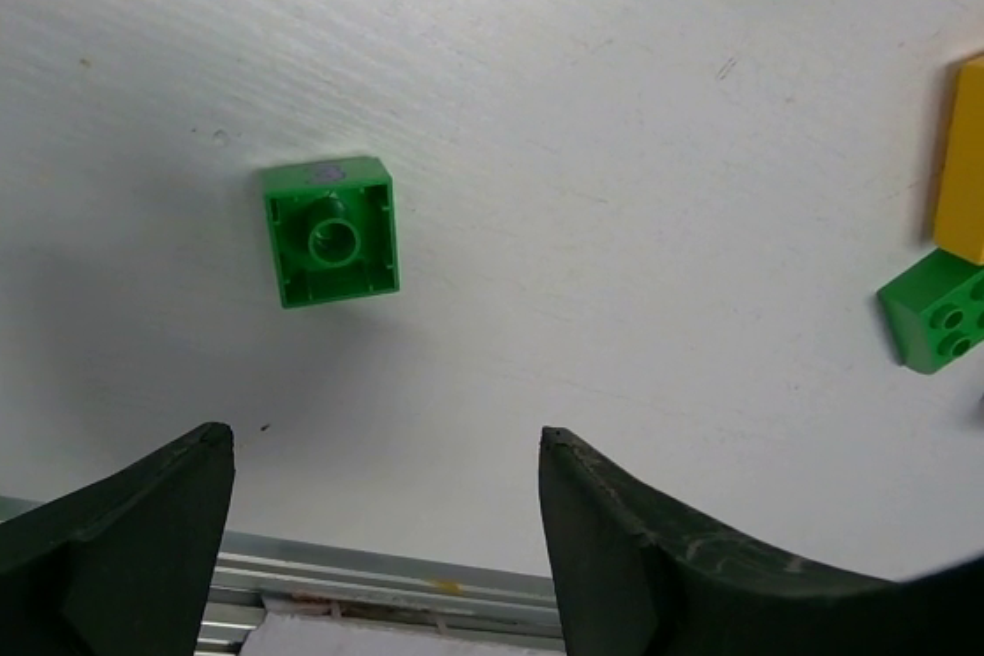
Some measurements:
- If someone who confuses left with right were asked to point at the object on the right here, which would they point at, the green brick near 328,208 or the orange-yellow brick near 958,224?
= the green brick
- If the green brick near 328,208 is going to bump into the orange-yellow brick near 958,224 by moving sideways, it has to move which way in the picture, right or left?
= right
